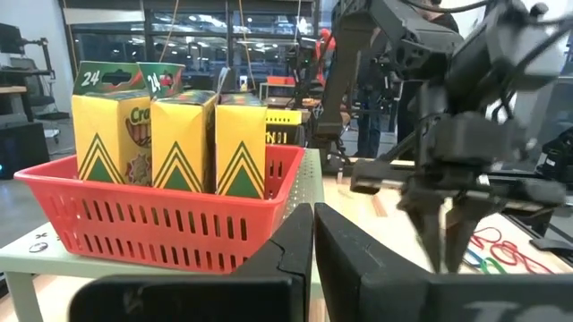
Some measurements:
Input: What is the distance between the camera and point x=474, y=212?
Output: Its depth is about 0.27 metres.
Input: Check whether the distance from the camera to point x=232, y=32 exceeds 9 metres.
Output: nope
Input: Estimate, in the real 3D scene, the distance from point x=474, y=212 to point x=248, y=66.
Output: 4.67 metres
